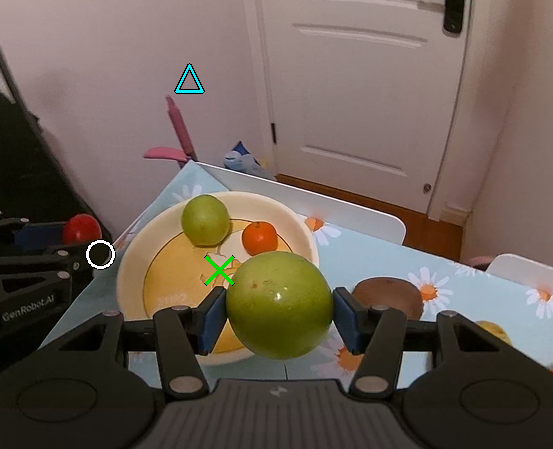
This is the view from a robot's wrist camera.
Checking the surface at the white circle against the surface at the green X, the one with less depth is the surface at the white circle.
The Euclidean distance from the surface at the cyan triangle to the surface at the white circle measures 0.93 metres.
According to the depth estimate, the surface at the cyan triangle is 0.94 metres from the camera.
